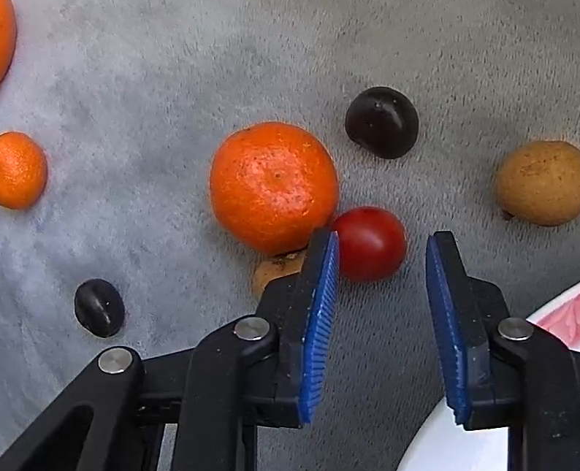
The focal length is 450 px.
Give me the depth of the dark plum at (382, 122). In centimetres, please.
12.9 centimeters
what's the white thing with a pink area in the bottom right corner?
It looks like a plate or dish, only partly in view.
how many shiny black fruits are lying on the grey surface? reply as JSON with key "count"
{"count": 2}
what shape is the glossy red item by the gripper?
round, like a ball
